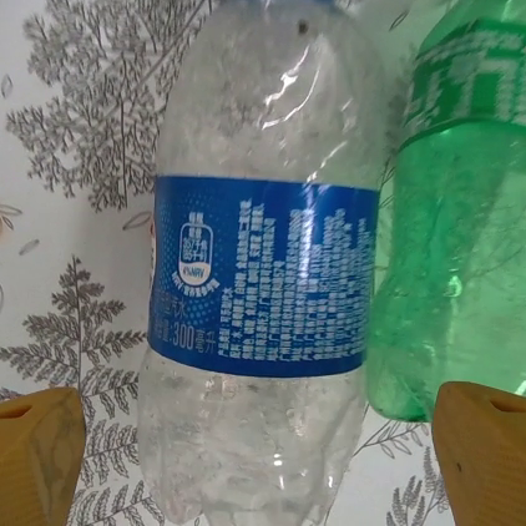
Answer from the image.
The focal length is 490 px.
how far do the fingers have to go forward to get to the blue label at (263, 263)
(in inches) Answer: ~0.8 inches
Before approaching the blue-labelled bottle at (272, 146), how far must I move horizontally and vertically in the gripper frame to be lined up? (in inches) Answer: right 0.1 inches; up 1.7 inches
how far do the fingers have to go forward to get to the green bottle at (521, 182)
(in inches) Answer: ~1.4 inches
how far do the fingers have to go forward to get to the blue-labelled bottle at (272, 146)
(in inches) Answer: ~1.2 inches
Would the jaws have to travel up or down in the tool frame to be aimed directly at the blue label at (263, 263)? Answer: up
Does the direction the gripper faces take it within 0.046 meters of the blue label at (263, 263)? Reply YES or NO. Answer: YES
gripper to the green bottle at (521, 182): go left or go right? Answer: right
